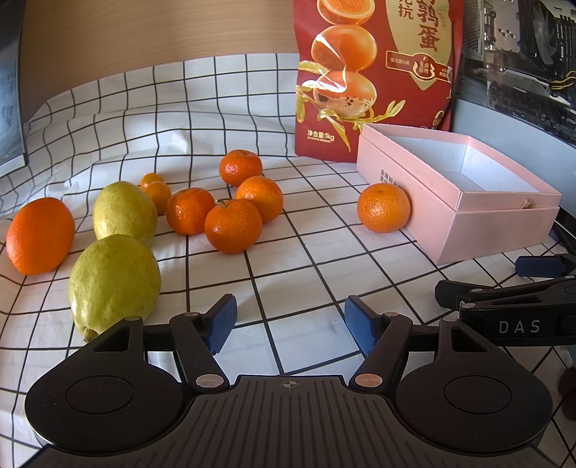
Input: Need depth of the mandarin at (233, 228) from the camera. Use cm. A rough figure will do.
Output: about 20 centimeters
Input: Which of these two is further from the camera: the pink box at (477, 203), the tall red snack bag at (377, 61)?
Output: the tall red snack bag
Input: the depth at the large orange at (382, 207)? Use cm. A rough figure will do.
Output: about 22 centimeters
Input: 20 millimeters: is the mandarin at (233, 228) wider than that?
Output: yes
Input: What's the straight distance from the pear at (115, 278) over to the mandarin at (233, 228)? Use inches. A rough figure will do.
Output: about 4 inches
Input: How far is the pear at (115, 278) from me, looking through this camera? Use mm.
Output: about 122 millimeters
